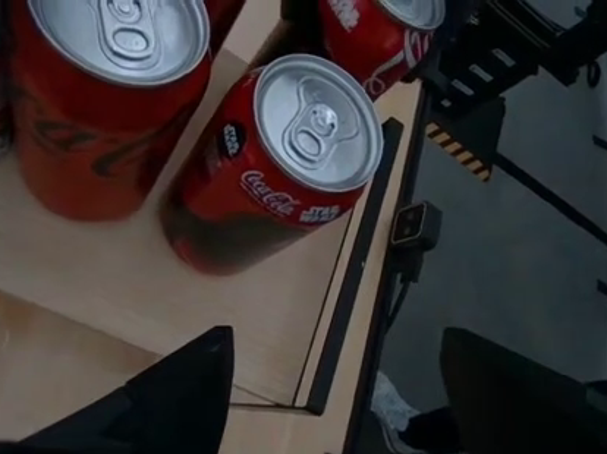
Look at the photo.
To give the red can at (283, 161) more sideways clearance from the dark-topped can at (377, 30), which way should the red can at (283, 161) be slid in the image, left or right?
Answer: left
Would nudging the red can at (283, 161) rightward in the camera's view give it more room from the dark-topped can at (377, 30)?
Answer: no
